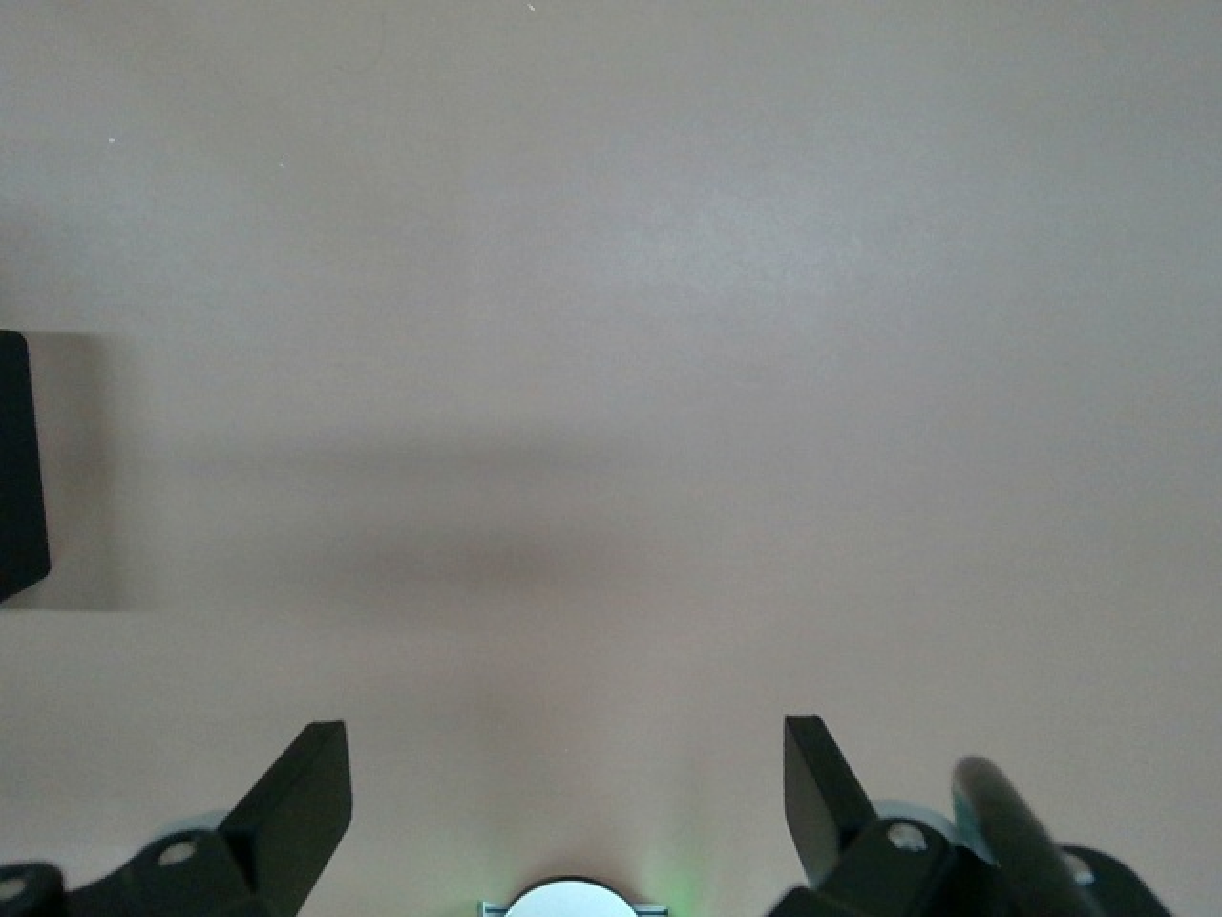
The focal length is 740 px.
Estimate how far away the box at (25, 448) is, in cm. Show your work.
Physical span ~ 21.9 cm
Endpoints: (25, 339), (25, 589)
Apparent span = 589 - 339 = 250 px
Depth = focal length * physical span / apparent span = 740 * 21.9 / 250 = 64.8 cm
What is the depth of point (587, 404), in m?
0.645
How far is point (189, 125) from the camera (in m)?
0.607
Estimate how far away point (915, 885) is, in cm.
9.4
